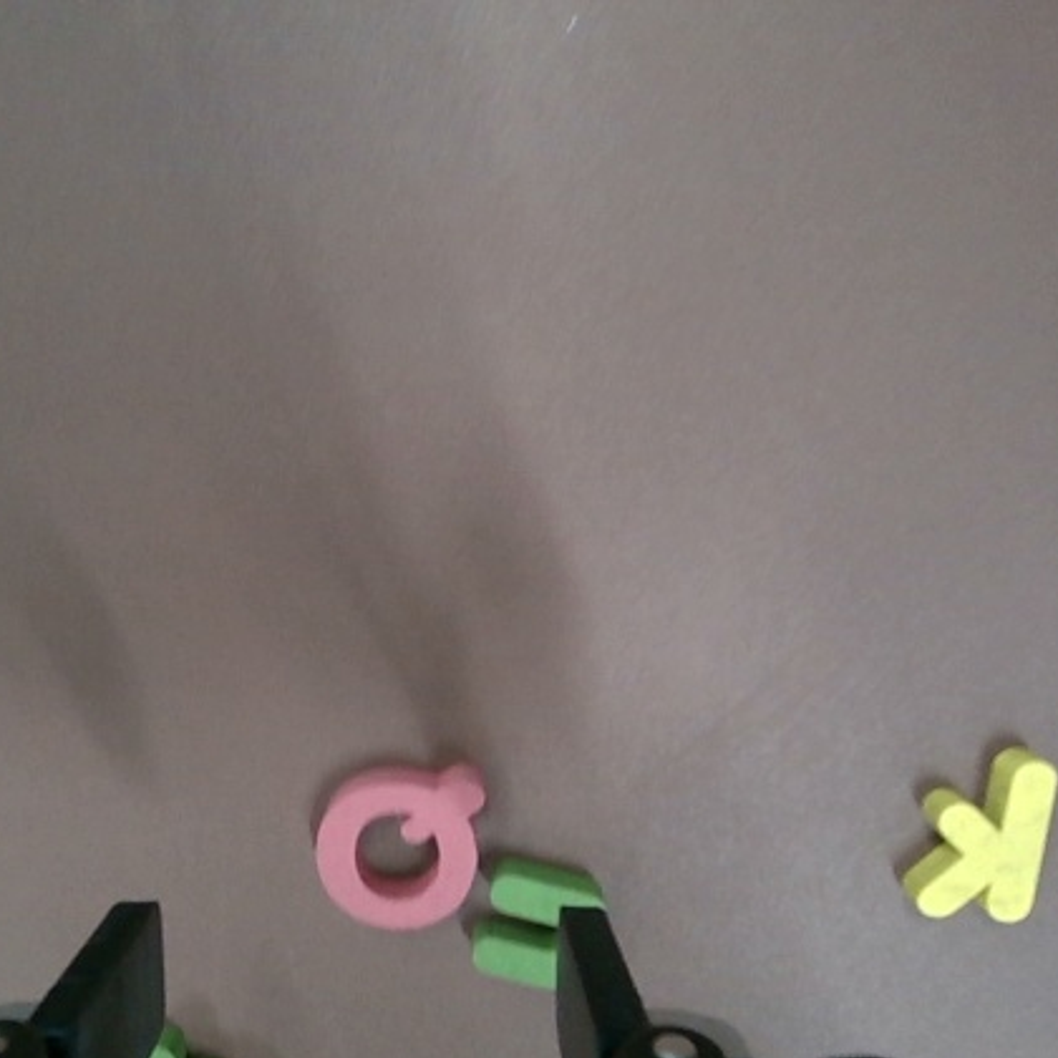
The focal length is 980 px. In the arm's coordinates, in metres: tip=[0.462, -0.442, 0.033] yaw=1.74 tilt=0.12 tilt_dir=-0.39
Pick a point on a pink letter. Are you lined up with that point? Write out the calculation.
Pink letter: pixel (437, 804)
Where the gripper would land: (378, 888)
Offset right in the picture ≈ 0.012 m
Offset up in the picture ≈ 0.018 m
Picture right, in the arm's axes = (cos(yaw), sin(yaw)) = (cos(1.74), sin(1.74)) = (-0.168, 0.986)
Picture up, in the arm's axes = (-sin(yaw), cos(yaw)) = (-0.986, -0.168)
Move = offset right × picture right + offset up × picture up = 0.012 × (-0.168, 0.986) + 0.018 × (-0.986, -0.168) = (-0.020, 0.009) m
Target = tip + move = (0.462, -0.442) + (-0.020, 0.009) = (0.442, -0.433) m
Distance to move = √((-0.020)² + 0.009²) = 0.022 m
Lined up (within 0.02 m)? 0.022 ≥ 0.02, so no
